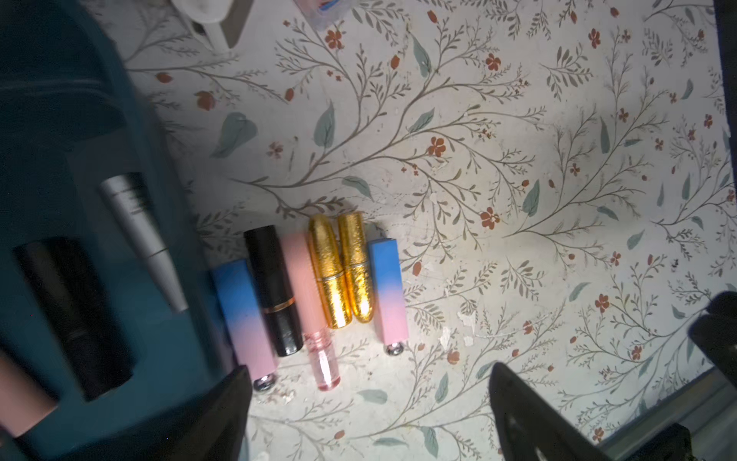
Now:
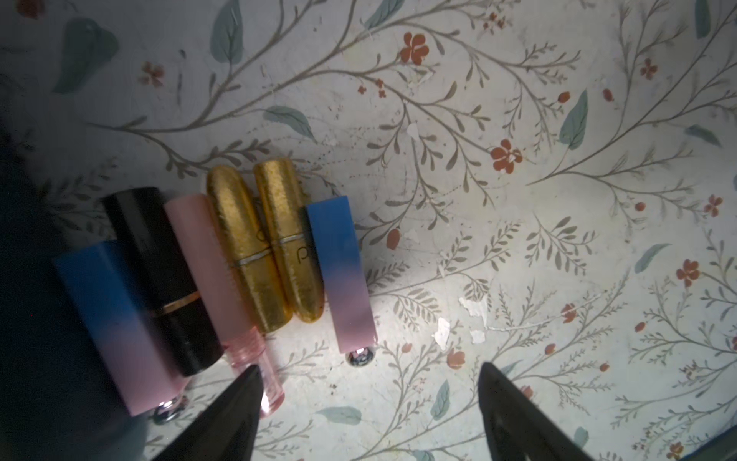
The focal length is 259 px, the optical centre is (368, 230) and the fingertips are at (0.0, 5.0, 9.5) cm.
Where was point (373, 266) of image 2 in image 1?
[403, 287]
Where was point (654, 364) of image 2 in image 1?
[582, 367]
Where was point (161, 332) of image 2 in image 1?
[269, 324]
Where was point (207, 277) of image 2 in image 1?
[302, 288]
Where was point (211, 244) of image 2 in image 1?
[307, 265]
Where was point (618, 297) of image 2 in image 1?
[559, 318]
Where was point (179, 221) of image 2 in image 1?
[289, 249]
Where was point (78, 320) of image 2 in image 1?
[221, 312]
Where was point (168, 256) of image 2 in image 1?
[279, 272]
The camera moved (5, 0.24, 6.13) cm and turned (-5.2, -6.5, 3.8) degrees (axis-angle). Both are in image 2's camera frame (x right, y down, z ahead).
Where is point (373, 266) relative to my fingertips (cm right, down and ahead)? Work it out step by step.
Match in image 1: (403, 287)
Lens distortion: small
Corrected for the turn = (403, 287) rotated by (5.2, 6.5, -3.8) degrees = (436, 260)
Disparity in x = 436 - 373 = 63 px
Pixels from centre = 436 - 368 = 68 px
Depth = (focal length * move right - pixels from centre * move ahead) / disparity = (259 * 5 - 68 * 6.13) / 63 = (1295 - 416.84) / 63 = 878.16 / 63 = 13.9 cm
Right of the camera = (x - centre x) * depth / focal length = (373 - 368) * 13.9 / 259 = 0.3 cm
Down from the camera = (y - centre y) * depth / focal length = (266 - 230) * 13.9 / 259 = 1.9 cm
Offset = (right, down, depth) - fingertips = (0.3, 1.9, 13.9) - (0.0, 5.0, 9.5) = (0.3, -3.1, 4.4) cm
Is that point where the fingertips would close? no
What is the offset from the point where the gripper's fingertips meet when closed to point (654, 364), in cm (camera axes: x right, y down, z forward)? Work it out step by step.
Match in image 1: (582, 367)
Lens distortion: small, but non-square pixels can throw off triangulation
Depth ≈ 18.4 cm
Right of the camera ≈ 20.5 cm
Down from the camera ≈ 9.0 cm
Offset = (right, down, depth) - fingertips = (20.5, 9.0, 18.4) - (0.0, 5.0, 9.5) = (20.5, 4.0, 8.9) cm
Is that point where the fingertips would close? no
